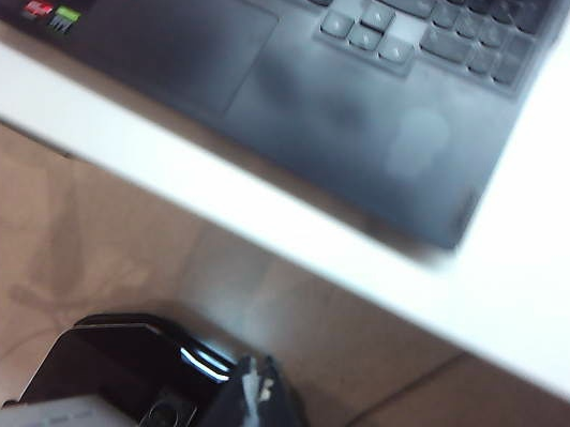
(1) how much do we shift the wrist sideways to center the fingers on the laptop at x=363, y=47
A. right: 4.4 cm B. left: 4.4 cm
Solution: A.
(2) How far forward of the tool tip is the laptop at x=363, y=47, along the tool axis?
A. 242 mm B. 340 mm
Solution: A.
